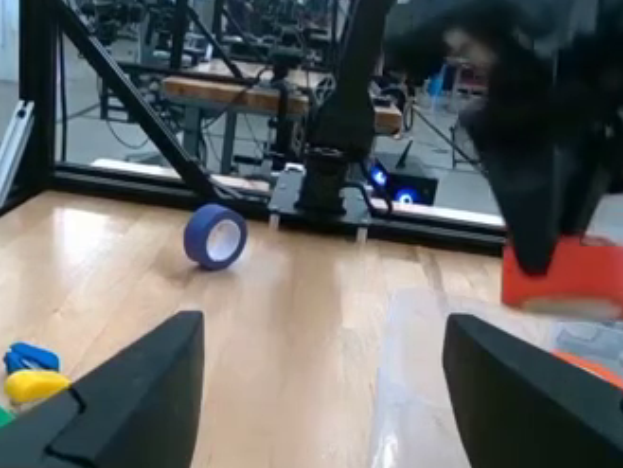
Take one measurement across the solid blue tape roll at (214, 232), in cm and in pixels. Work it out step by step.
Real span ≈ 5.7 cm
Edges: (188, 224), (240, 251)
Span in pixels = √((240 - 188)² + (251 - 224)²) = 59 px
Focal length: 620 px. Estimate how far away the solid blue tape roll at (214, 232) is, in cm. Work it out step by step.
Distance from the camera = focal length · real span / span in pixels = 620 · 5.7 / 59 = 59.9 cm
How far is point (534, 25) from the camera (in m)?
0.246
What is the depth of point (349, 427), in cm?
40.1
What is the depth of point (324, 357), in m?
0.479
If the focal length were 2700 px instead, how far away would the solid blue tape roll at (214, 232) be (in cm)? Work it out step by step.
Distance from the camera = focal length · real span / span in pixels = 2700 · 5.7 / 59 = 260.8 cm
